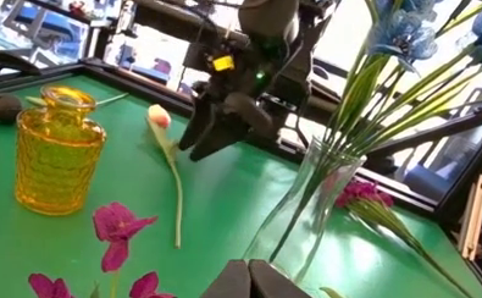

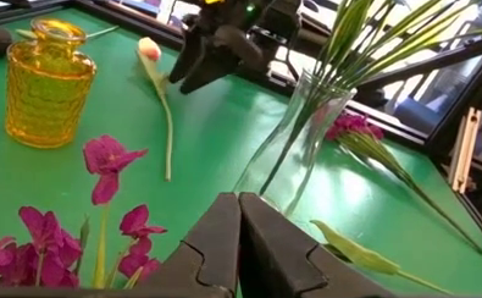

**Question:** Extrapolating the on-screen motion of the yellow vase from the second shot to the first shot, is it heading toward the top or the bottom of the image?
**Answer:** the bottom

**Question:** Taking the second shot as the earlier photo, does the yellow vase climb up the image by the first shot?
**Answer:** no

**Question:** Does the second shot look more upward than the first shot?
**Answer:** no

